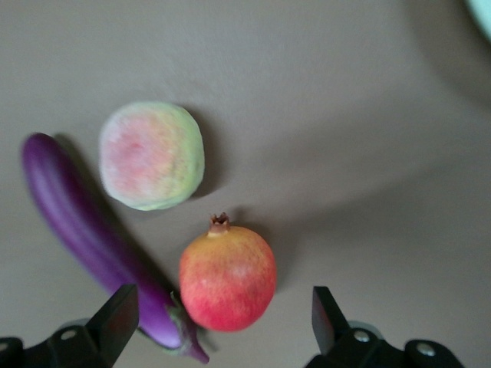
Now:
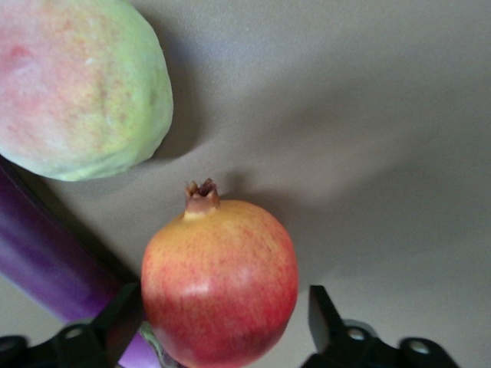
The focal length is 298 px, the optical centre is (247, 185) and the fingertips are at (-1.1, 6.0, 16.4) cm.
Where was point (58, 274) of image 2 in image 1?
[119, 269]
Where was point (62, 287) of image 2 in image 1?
[120, 278]
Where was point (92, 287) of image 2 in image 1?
[140, 279]
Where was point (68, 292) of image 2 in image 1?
[124, 282]
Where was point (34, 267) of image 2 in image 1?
[102, 263]
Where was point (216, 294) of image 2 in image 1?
[227, 279]
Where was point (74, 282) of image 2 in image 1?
[128, 275]
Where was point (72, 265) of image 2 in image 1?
[128, 264]
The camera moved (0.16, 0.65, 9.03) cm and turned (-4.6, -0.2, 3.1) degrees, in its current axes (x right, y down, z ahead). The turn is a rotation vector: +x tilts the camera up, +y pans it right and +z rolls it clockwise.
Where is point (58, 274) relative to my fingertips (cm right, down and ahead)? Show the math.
In image 1: (119, 269)
Lens distortion: small
Corrected for the turn = (119, 269) rotated by (4.6, 0.2, -3.1) degrees = (127, 250)
Shift in x = 127 − 58 = 69 px
Pixels from centre = 127 − 247 = -120 px
Depth = (focal length × move right − pixels from centre × move ahead) / shift = (298 × 0.16 − (-120) × 9.03) / 69 = (47.68 − (-1083.6)) / 69 = 1131.28 / 69 = 16.4 cm
Right of the camera = (x − centre x) × depth / focal length = (58 − 247) × 16.4 / 298 = -10.4 cm
Down from the camera = (y − centre y) × depth / focal length = (274 − 185) × 16.4 / 298 = 4.9 cm
From the fingertips = (right, down, depth) − fingertips = (-10.4, 4.9, 16.4) − (-1.1, 6.0, 16.4) = (-9.3, -1.1, 0.0) cm
Between the fingers? no
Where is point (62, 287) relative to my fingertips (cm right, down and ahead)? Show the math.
In image 1: (120, 278)
Lens distortion: small
Corrected for the turn = (120, 278) rotated by (4.6, 0.2, -3.1) degrees = (128, 259)
Shift in x = 128 − 62 = 66 px
Pixels from centre = 128 − 247 = -119 px
Depth = (focal length × move right − pixels from centre × move ahead) / shift = (298 × 0.16 − (-119) × 9.03) / 66 = (47.68 − (-1074.57)) / 66 = 1122.25 / 66 = 17.0 cm
Right of the camera ≈ -10.7 cm
Down from the camera ≈ 5.9 cm
From the fingertips = (right, down, depth) − fingertips = (-10.7, 5.9, 17.0) − (-1.1, 6.0, 16.4) = (-9.6, -0.1, 0.6) cm
Between the fingers? no
